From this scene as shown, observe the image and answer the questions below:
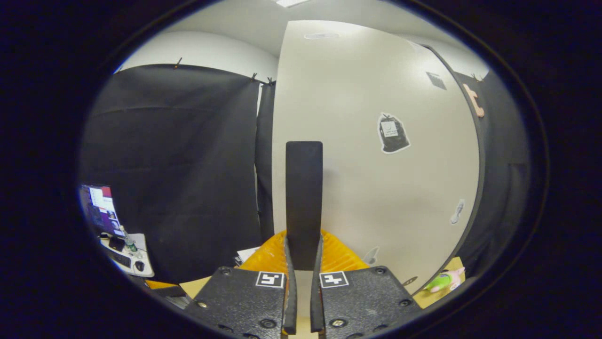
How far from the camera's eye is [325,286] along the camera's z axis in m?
0.054

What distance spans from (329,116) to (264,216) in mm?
1062

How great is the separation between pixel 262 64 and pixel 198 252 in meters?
1.961

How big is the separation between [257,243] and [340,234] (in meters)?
1.133

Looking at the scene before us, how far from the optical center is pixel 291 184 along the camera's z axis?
11.8 cm

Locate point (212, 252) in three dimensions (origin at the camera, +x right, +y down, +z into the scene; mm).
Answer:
(-657, 657, 808)

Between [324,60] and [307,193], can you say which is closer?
[307,193]

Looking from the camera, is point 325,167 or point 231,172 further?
point 231,172

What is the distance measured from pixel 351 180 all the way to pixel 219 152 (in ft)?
3.213

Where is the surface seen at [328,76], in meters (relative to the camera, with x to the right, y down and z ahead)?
(0.030, -0.125, 0.136)

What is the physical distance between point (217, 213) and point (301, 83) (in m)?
0.979

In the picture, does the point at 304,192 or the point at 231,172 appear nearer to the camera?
the point at 304,192

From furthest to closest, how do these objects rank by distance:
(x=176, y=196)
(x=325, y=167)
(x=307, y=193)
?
(x=176, y=196) > (x=325, y=167) > (x=307, y=193)

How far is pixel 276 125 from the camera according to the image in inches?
6.06

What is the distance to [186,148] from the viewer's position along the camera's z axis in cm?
76.3

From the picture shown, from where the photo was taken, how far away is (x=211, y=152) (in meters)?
0.872

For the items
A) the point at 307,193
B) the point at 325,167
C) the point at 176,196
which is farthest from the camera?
the point at 176,196

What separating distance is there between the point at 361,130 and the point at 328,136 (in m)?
0.032

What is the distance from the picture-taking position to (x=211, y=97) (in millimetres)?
794

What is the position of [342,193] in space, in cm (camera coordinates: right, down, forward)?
(3.6, 2.1, 13.2)

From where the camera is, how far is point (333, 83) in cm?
13.4

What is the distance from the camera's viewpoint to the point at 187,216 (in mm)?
756

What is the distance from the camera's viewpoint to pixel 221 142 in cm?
89.8
